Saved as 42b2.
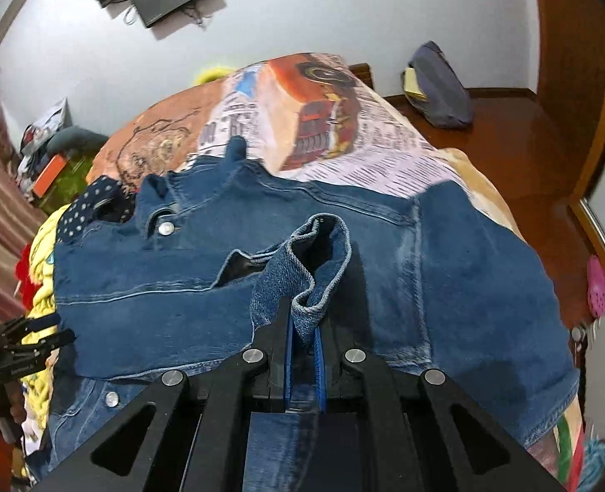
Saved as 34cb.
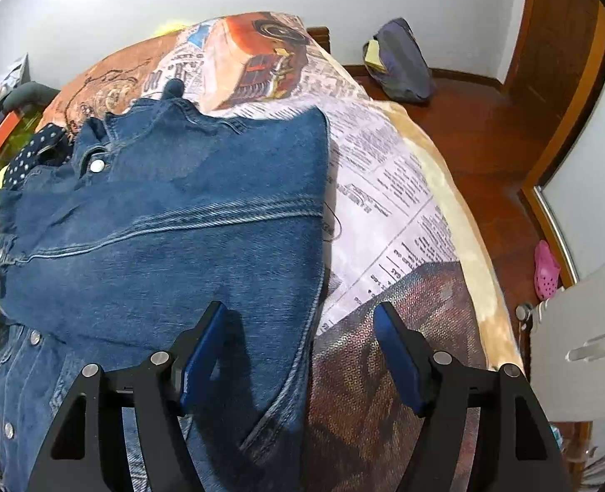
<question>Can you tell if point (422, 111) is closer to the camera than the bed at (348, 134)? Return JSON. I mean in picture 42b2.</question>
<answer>{"value": false}</answer>
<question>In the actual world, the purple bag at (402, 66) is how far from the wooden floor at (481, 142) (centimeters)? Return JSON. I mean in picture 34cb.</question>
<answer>{"value_cm": 53.5}</answer>
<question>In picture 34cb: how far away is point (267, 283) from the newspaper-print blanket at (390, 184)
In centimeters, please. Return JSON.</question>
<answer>{"value_cm": 11.8}</answer>
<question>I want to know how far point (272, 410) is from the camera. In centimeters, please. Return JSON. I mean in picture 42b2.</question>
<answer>{"value_cm": 6.3}</answer>
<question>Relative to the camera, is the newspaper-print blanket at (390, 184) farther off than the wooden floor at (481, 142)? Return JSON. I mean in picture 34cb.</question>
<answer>{"value": false}</answer>
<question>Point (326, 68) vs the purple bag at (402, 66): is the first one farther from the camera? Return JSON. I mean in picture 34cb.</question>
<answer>{"value": false}</answer>
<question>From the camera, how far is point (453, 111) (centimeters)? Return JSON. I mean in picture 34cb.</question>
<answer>{"value_cm": 105.7}</answer>
